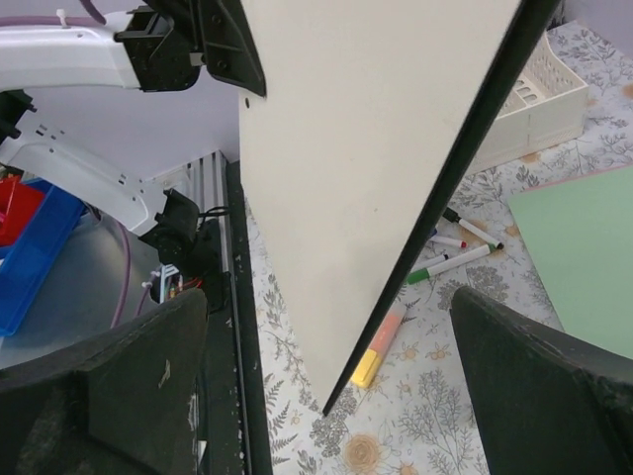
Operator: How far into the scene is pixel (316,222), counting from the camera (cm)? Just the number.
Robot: 23.9
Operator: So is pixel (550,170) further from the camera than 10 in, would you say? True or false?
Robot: True
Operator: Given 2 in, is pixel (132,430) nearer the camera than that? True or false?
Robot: False
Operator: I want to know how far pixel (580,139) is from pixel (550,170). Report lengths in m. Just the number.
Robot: 0.076
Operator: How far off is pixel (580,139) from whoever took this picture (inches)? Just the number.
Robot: 24.6
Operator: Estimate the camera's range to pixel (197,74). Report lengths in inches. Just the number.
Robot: 16.4
